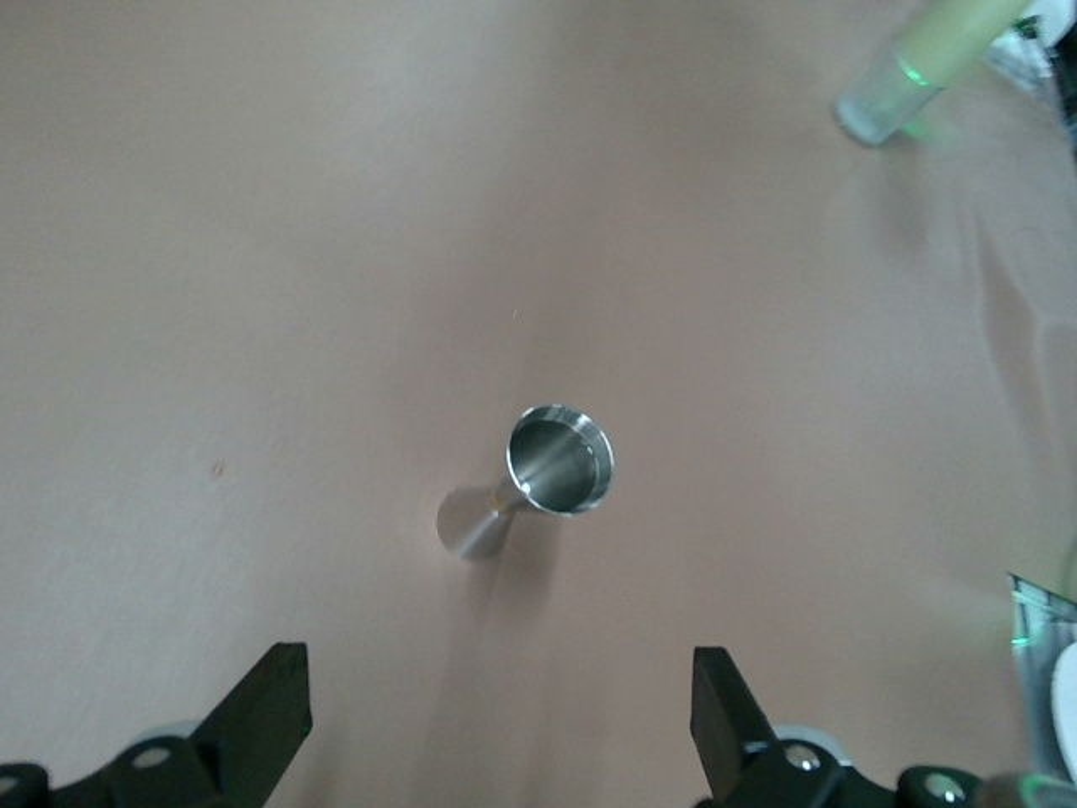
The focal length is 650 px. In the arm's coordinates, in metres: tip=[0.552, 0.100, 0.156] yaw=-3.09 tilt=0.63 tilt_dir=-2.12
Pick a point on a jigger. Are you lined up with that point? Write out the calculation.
Jigger: at (559, 455)
Where the gripper would land, going straight down: (387, 679)
Error right in the image ≈ 0.052 m
Error up in the image ≈ 0.088 m
Image right, in the arm's axes = (cos(yaw), sin(yaw)) = (cos(-3.09), sin(-3.09)) = (-0.999, -0.052)
Image up, in the arm's axes = (-sin(yaw), cos(yaw)) = (0.052, -0.999)
Move = error right × image right + error up × image up = 0.052 × (-0.999, -0.052) + 0.088 × (0.052, -0.999) = (-0.047, -0.091) m
Target = tip + move = (0.552, 0.100) + (-0.047, -0.091) = (0.505, 0.009) m
Distance to move = √((-0.047)² + (-0.091)²) = 0.102 m
Lined up (within 0.02 m)? 0.102 ≥ 0.02, so no
